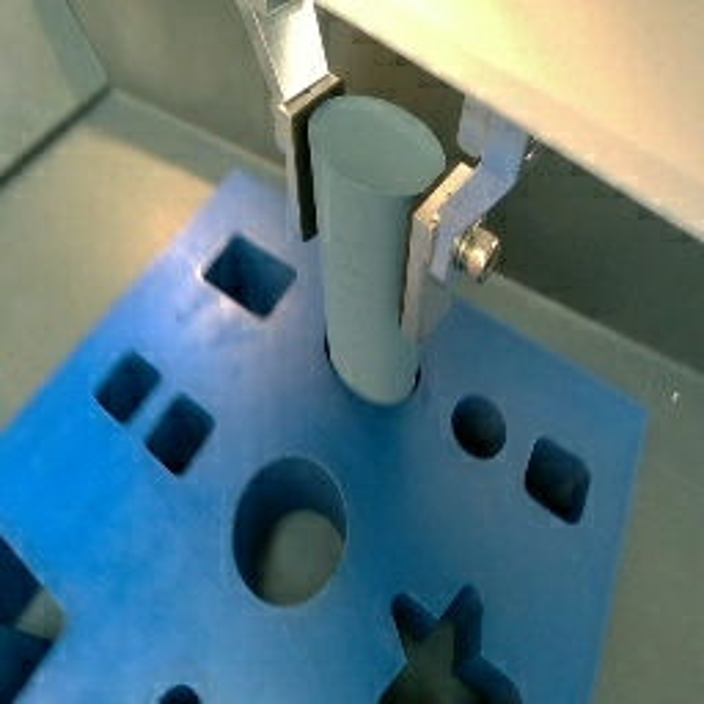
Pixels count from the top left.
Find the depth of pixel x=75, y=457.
17.3 cm
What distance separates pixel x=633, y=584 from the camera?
19.7 cm
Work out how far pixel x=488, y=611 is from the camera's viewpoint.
14.7 cm
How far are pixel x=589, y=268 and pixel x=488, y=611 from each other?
16.6 cm
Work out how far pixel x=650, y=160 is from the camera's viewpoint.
6.6 cm
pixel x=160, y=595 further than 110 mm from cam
yep
